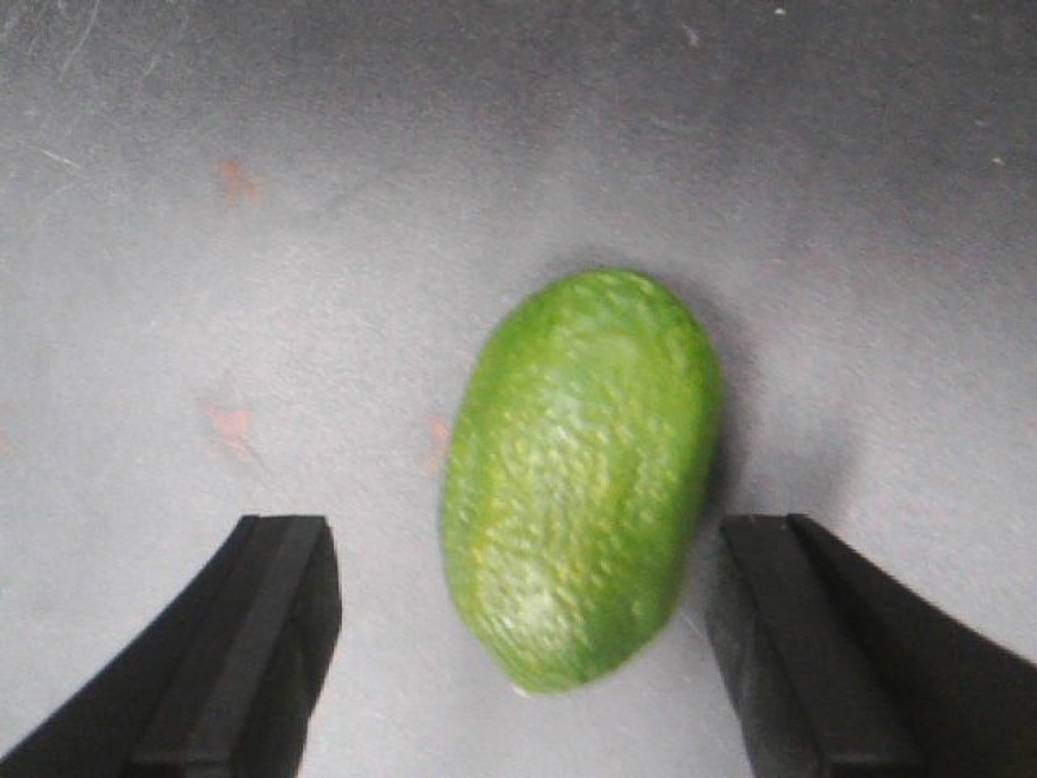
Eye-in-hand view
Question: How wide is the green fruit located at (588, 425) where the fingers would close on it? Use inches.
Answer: 2.0 in

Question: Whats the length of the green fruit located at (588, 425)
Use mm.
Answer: 85 mm

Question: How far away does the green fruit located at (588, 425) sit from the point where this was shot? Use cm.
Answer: 14.6 cm

